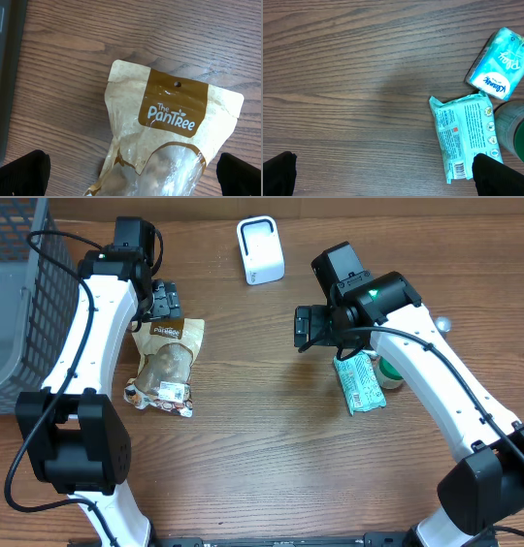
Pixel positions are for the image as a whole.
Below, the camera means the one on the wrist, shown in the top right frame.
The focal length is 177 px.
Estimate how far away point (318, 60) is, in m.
0.26
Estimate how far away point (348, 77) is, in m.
0.26
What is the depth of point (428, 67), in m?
0.24
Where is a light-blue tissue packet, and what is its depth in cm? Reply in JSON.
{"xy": [503, 64], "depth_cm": 20.6}
